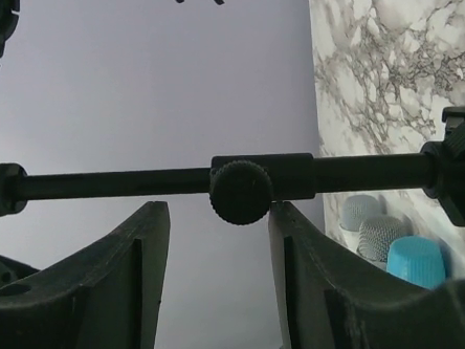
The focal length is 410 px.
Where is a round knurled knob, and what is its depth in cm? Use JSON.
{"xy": [241, 188], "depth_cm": 13.4}
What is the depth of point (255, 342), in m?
0.94
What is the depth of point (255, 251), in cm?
87.0
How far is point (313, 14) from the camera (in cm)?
66.3
